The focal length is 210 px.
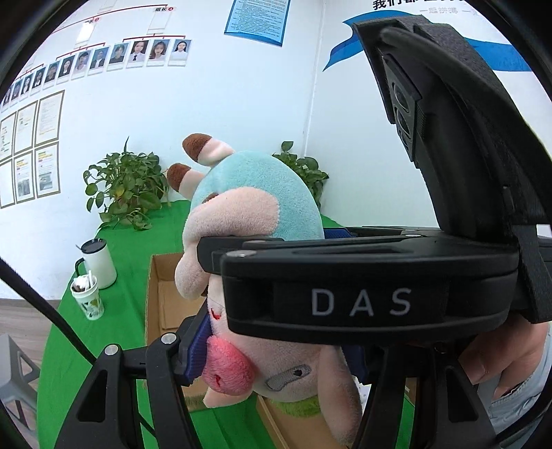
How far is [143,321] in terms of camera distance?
0.405 meters

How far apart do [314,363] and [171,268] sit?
1.881 ft

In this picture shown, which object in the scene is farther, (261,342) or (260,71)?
(260,71)

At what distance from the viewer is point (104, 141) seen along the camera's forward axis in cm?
77.4

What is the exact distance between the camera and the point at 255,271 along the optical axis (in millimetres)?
51

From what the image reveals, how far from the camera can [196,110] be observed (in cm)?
92.5

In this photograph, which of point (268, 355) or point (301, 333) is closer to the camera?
point (301, 333)

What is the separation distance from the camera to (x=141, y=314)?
0.422m

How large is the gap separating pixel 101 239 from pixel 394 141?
1306 mm

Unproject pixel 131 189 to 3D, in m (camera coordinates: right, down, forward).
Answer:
(-0.766, -0.261, 0.921)

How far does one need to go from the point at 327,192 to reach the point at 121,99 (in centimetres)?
143.4

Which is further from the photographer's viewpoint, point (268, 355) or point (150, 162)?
point (150, 162)

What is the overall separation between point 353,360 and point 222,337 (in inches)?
2.32

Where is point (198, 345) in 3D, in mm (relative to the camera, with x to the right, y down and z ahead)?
(-32, 45, 77)

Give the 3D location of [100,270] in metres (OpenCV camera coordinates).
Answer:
(-0.508, 0.096, 0.459)

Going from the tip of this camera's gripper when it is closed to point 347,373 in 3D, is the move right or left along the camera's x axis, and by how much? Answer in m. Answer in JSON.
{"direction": "right", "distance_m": 0.032}

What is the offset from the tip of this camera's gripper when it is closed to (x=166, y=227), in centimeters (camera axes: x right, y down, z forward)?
(-50.9, -8.6, 77.6)

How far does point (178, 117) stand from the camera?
2.952 ft

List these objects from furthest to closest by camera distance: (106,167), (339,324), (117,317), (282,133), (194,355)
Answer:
(282,133), (106,167), (117,317), (194,355), (339,324)

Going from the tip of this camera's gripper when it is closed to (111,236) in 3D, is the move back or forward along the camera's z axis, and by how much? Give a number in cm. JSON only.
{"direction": "forward", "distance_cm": 62.4}

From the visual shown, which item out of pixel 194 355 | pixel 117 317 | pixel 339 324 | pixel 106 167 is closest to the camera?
pixel 339 324

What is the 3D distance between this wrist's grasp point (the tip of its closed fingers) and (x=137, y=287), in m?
0.558

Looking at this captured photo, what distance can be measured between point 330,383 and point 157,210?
49.99 inches

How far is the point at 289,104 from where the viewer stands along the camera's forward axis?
3.650 ft

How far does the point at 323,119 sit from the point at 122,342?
1610 millimetres

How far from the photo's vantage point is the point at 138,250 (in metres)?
0.686

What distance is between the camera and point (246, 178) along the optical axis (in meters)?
0.097
